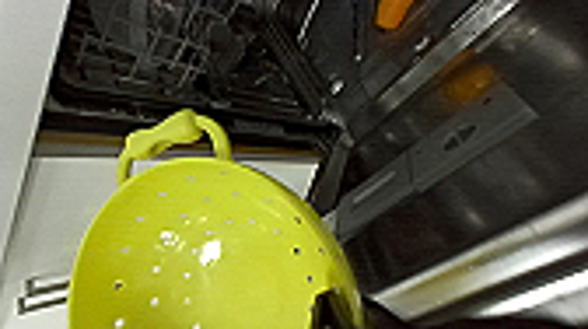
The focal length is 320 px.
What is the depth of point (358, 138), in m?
0.611
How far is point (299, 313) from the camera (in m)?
0.162
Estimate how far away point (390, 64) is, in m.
0.614
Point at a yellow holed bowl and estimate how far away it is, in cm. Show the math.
Pixel: (211, 253)
Edge pixels: (85, 243), (334, 243)
Apparent span = 334 − 85 = 249 px
True span ≈ 12.5 cm
Distance from the camera = focal length × true span / apparent span = 320 × 12.5 / 249 = 16.1 cm
